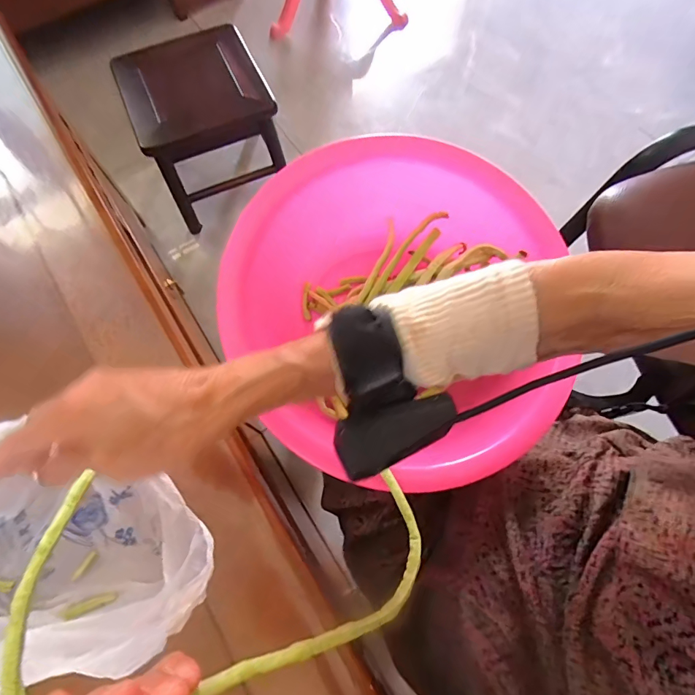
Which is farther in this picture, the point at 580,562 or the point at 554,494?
the point at 554,494

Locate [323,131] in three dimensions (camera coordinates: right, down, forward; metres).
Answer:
(-0.070, -0.615, 1.181)

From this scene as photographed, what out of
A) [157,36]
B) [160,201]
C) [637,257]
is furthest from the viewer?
[157,36]

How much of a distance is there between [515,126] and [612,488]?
1.125 meters

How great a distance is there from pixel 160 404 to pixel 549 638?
11.05 inches

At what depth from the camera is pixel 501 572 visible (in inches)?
12.68

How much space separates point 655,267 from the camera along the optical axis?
217 millimetres

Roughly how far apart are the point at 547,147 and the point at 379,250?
1009 mm

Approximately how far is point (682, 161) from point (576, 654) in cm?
60.3

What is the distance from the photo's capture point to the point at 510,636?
29.9cm

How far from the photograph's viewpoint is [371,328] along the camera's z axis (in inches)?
8.81

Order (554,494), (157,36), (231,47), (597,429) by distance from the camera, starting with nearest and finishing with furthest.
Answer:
(554,494) < (597,429) < (231,47) < (157,36)

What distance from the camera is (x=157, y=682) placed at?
0.180 metres

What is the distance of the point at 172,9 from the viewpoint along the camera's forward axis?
1.239 meters

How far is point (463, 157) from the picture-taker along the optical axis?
1.278 feet

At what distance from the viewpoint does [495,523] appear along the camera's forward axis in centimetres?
34.5

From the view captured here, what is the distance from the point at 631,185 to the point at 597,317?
429 mm

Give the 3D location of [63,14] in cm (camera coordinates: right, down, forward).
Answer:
(-90.5, -106.3, 132.1)

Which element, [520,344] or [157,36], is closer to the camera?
[520,344]

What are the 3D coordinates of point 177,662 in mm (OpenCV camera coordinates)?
(-79, 146, 192)

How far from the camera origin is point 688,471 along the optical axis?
0.263 metres

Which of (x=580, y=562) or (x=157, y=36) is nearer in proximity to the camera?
(x=580, y=562)

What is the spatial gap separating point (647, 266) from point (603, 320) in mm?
35
